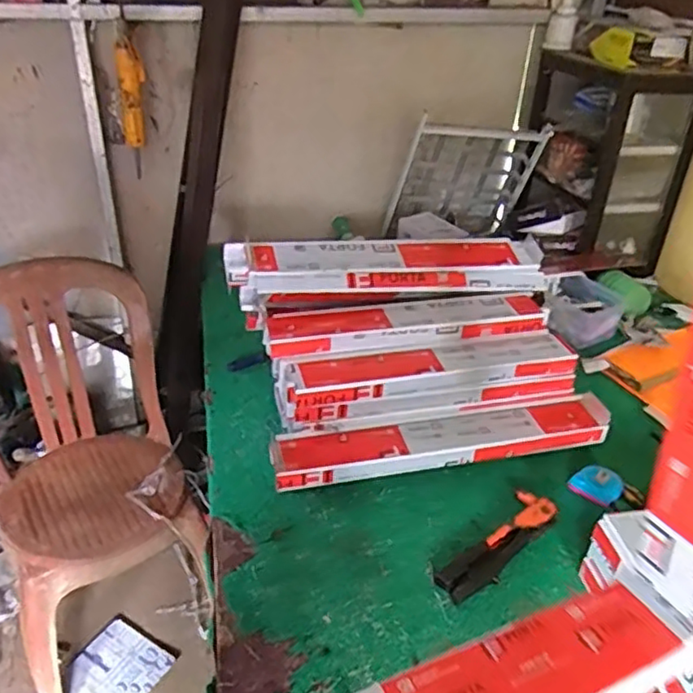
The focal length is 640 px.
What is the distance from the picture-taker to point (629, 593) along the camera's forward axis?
579 mm

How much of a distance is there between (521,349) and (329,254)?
397 mm

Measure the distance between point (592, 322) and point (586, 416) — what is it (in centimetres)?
37.6

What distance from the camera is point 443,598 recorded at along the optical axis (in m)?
0.90

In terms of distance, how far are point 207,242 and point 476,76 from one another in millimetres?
920

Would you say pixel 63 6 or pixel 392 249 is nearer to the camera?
pixel 392 249

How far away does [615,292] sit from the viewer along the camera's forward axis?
1560 mm

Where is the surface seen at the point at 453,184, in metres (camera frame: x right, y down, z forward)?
(0.317, -0.481, 1.899)

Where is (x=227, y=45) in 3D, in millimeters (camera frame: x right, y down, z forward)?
(-295, -745, 1585)

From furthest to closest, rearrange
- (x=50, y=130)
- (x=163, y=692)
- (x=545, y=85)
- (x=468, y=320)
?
(x=545, y=85) > (x=50, y=130) > (x=163, y=692) > (x=468, y=320)

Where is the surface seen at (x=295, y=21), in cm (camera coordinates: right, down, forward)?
(-13.0, -83.3, 164.3)

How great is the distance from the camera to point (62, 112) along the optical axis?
5.116ft

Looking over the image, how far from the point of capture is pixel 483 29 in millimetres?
1790

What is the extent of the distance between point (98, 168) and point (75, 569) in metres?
0.99

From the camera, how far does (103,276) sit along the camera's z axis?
1347 millimetres

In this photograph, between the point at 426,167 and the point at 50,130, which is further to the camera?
the point at 426,167

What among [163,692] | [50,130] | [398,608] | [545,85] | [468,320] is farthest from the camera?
[545,85]

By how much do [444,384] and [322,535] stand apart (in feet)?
1.10

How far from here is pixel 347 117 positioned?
1.89 metres

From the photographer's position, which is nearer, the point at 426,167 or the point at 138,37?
the point at 138,37

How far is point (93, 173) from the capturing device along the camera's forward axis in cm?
165.3

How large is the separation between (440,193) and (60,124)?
1.04 metres

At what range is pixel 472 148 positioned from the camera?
1.84 meters
